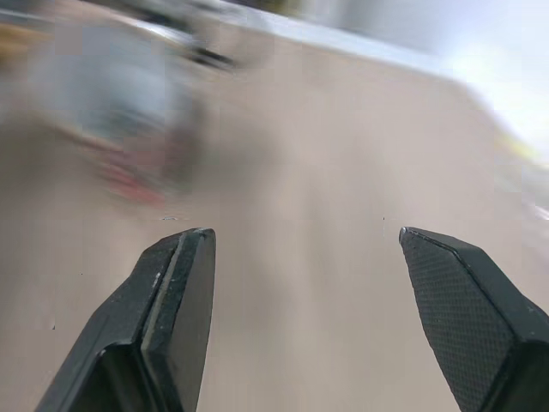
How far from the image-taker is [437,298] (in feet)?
0.269

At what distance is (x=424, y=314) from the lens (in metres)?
0.090

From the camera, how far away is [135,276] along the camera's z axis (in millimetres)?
68

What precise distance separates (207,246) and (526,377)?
7.3 centimetres

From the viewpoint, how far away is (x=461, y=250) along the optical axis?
76 mm

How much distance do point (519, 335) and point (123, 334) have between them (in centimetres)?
6.9

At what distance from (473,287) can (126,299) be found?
0.226 ft

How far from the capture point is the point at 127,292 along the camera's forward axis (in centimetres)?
6.5

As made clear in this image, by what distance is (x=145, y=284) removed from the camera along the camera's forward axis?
66 millimetres

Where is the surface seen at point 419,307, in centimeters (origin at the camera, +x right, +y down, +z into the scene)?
(4.1, 2.8, 9.3)

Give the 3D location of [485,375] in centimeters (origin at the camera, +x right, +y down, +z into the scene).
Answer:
(4.1, 3.3, 6.4)

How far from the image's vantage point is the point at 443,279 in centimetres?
7.9

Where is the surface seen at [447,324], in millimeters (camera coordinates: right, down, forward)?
(40, 27, 77)

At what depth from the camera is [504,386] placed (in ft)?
0.196

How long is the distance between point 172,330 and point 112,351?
0.010 m

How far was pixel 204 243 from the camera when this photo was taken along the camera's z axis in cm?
8.7
